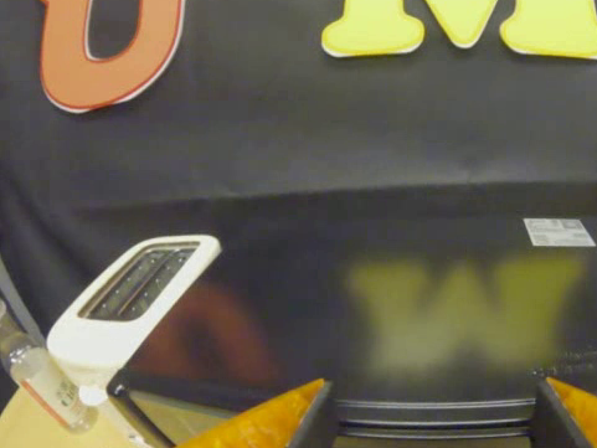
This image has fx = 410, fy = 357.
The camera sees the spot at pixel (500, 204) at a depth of 42 centimetres.
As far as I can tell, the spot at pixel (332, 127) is 44 centimetres from the camera.
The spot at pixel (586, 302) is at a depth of 17 centimetres.
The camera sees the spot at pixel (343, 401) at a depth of 15 centimetres.
